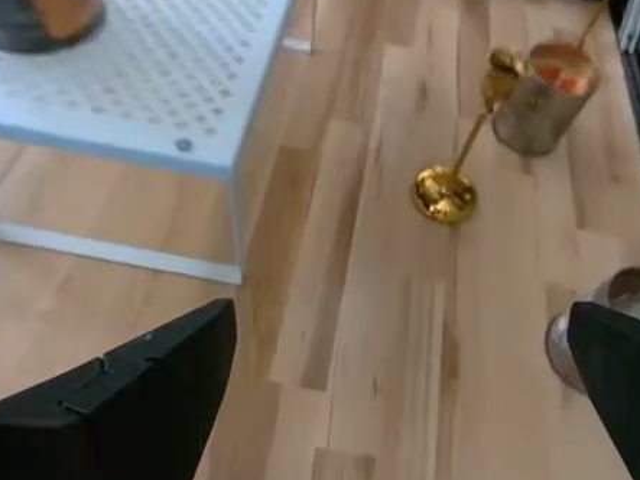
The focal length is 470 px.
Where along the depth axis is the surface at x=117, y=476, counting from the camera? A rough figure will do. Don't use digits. Seven centimetres
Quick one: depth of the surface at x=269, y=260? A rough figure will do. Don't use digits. Forty-one centimetres
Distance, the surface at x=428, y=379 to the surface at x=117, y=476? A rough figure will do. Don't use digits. Thirty-three centimetres
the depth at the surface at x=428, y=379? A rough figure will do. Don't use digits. Thirty-seven centimetres
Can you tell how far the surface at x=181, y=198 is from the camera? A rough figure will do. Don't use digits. Forty-four centimetres
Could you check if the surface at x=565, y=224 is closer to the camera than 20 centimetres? No
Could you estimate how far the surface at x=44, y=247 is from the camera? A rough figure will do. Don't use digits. Forty centimetres
